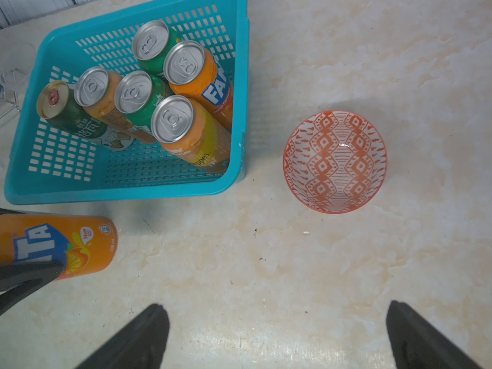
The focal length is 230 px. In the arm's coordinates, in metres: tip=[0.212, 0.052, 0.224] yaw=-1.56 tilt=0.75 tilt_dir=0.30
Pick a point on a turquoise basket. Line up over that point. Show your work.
Turquoise basket: pixel (61, 170)
Going straight down, the gripper lands at: (321, 259)
Offset right in the picture ≈ -0.392 m
Offset up in the picture ≈ 0.116 m
Picture right, in the arm's axes = (cos(yaw), sin(yaw)) = (cos(-1.56), sin(-1.56)) = (0.011, -1.000)
Picture up, in the arm's axes = (-sin(yaw), cos(yaw)) = (1.000, 0.011)
Move = offset right × picture right + offset up × picture up = -0.392 × (0.011, -1.000) + 0.116 × (1.000, 0.011) = (0.112, 0.393) m
Target = tip + move = (0.212, 0.052) + (0.112, 0.393) = (0.324, 0.445) m
Length of the move = √(0.112² + 0.393²) = 0.409 m
Already lined up (within 0.02 m)? 0.409 ≥ 0.02, so no
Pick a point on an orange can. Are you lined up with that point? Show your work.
Orange can: pixel (194, 72)
Going straight down, the gripper lands at: (321, 259)
Offset right in the picture ≈ -0.126 m
Offset up in the picture ≈ 0.192 m
Picture right, in the arm's axes = (cos(yaw), sin(yaw)) = (cos(-1.56), sin(-1.56)) = (0.011, -1.000)
Picture up, in the arm's axes = (-sin(yaw), cos(yaw)) = (1.000, 0.011)
Move = offset right × picture right + offset up × picture up = -0.126 × (0.011, -1.000) + 0.192 × (1.000, 0.011) = (0.191, 0.128) m
Target = tip + move = (0.212, 0.052) + (0.191, 0.128) = (0.403, 0.180) m
Length of the move = √(0.191² + 0.128²) = 0.230 m
Lined up (within 0.02 m)? 0.230 ≥ 0.02, so no
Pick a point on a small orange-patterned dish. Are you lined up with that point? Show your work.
Small orange-patterned dish: pixel (334, 157)
Going straight down, the gripper lands at: (321, 259)
Offset right in the picture ≈ 0.022 m
Offset up in the picture ≈ 0.122 m
Picture right, in the arm's axes = (cos(yaw), sin(yaw)) = (cos(-1.56), sin(-1.56)) = (0.011, -1.000)
Picture up, in the arm's axes = (-sin(yaw), cos(yaw)) = (1.000, 0.011)
Move = offset right × picture right + offset up × picture up = 0.022 × (0.011, -1.000) + 0.122 × (1.000, 0.011) = (0.122, -0.021) m
Target = tip + move = (0.212, 0.052) + (0.122, -0.021) = (0.334, 0.031) m
Length of the move = √(0.122² + (-0.021)²) = 0.124 m
Lined up (within 0.02 m)? 0.124 ≥ 0.02, so no
